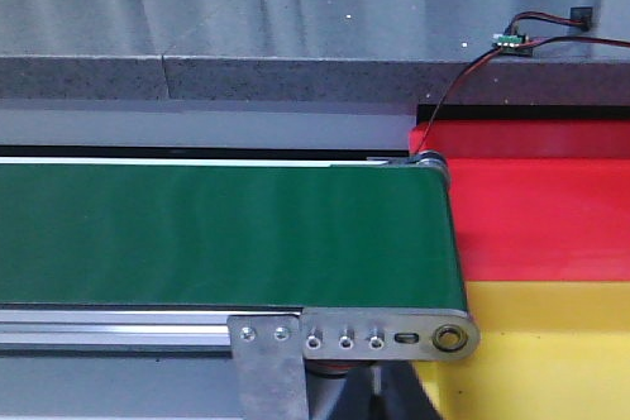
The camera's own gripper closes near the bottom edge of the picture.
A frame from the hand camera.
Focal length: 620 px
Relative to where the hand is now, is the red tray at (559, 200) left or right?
Right.
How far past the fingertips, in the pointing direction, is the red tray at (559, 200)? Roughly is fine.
40 centimeters.
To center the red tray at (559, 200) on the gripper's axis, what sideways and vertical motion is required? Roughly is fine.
Right: 15 centimeters / down: 8 centimeters.
